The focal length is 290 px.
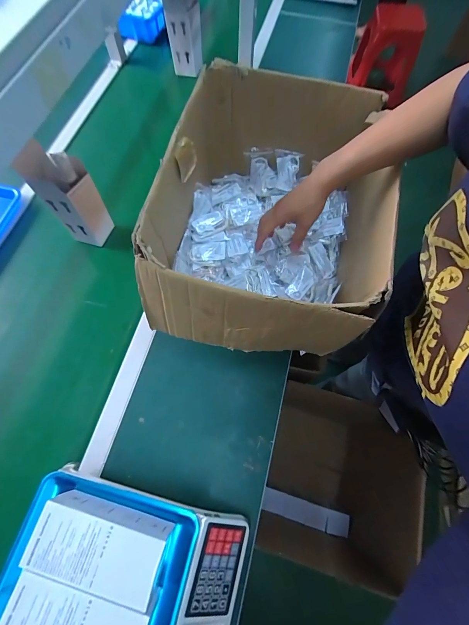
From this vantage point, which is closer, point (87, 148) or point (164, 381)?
point (164, 381)

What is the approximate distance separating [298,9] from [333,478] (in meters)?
1.905

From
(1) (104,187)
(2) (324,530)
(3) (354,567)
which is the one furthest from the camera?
(1) (104,187)

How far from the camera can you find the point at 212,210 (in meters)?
0.666

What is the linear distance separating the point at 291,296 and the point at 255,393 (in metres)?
0.218

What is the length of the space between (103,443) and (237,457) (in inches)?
10.01

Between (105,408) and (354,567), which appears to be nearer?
(105,408)

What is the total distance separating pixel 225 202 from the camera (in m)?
0.658

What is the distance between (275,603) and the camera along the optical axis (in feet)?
2.640

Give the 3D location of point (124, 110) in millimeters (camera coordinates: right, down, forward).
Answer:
(-368, -677, 969)

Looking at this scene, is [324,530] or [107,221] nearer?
[107,221]

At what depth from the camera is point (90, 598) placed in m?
0.336

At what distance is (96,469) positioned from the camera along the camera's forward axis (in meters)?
0.521

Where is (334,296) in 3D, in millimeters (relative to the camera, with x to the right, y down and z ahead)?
(193, -31, 558)

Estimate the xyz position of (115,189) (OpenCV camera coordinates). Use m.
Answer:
(-0.490, -0.507, 1.193)

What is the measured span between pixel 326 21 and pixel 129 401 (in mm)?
1605

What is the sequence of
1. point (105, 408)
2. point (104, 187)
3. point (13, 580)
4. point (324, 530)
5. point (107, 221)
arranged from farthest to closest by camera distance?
point (104, 187), point (324, 530), point (107, 221), point (105, 408), point (13, 580)

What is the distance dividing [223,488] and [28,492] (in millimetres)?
385

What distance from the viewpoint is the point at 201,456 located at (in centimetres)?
54.9

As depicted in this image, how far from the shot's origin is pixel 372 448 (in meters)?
1.231

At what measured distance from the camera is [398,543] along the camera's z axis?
0.957 m

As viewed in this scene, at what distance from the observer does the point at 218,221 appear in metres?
0.645

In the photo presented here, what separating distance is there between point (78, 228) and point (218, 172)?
364 mm
